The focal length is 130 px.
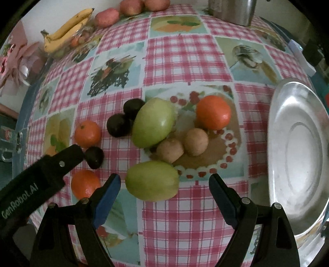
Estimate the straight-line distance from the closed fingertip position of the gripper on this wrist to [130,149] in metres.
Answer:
0.050

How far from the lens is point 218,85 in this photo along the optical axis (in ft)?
0.460

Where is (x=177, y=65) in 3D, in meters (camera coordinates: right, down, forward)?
(0.019, -0.108, 0.156)

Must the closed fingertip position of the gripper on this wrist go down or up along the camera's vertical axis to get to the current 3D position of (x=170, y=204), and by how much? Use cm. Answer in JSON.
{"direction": "down", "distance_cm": 3.2}

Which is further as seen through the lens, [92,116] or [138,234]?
[92,116]

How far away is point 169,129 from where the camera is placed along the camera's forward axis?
118 millimetres

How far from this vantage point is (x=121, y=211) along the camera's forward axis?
130mm

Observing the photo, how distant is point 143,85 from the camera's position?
15.7 centimetres

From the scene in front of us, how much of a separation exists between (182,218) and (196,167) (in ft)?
0.193

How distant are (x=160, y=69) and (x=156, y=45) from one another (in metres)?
0.065

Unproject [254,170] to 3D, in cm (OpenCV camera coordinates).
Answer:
(10.4, 3.3, 11.5)

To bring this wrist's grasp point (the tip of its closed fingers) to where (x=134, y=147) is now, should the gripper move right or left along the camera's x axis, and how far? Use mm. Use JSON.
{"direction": "left", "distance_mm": 35}

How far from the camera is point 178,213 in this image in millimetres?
120

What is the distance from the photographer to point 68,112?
0.178 m

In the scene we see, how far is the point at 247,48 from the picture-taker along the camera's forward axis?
0.476 ft

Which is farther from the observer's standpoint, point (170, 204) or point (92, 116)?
point (92, 116)

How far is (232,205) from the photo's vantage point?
0.214 feet

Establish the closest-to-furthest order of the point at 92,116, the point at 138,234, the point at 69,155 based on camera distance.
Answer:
1. the point at 69,155
2. the point at 138,234
3. the point at 92,116

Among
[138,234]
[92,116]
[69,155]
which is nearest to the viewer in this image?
[69,155]

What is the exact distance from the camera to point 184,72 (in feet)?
0.498

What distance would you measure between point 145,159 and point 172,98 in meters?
0.080

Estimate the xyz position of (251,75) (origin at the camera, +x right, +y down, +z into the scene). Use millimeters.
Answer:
(130, -98, 135)

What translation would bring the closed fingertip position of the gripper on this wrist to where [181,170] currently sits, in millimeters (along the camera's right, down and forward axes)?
(17, -6, 1)

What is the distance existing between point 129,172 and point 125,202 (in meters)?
0.052

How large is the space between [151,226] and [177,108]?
14.1cm

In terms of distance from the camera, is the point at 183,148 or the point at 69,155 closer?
the point at 69,155
